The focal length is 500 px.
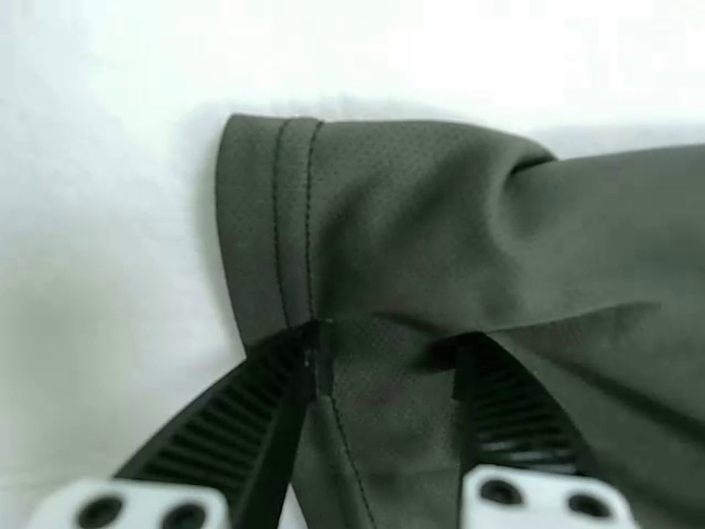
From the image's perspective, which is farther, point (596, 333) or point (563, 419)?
point (596, 333)

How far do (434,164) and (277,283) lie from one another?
0.04 m

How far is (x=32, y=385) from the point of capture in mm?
131

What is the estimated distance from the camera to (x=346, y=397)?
128 mm

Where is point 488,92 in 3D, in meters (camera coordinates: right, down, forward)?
(0.033, -0.042, 0.121)

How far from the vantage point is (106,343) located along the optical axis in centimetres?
12.8

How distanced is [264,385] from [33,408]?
7.7 centimetres

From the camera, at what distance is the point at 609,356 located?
12.7cm

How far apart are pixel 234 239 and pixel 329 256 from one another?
22 millimetres

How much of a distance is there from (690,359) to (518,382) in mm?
59

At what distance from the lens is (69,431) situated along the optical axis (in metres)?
0.14

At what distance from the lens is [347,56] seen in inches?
4.47

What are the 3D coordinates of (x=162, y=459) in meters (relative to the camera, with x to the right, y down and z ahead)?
(-0.031, 0.032, 0.082)

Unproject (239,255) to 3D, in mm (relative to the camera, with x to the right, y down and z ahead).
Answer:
(-26, -2, 114)

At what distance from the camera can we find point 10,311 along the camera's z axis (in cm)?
12.3

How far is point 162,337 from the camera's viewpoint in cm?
12.9

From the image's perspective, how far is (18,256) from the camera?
0.391ft

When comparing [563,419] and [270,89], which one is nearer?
[563,419]

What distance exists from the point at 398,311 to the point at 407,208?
25 millimetres

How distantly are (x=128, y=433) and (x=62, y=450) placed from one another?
0.063 ft

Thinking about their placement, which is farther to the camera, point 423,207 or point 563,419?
point 423,207
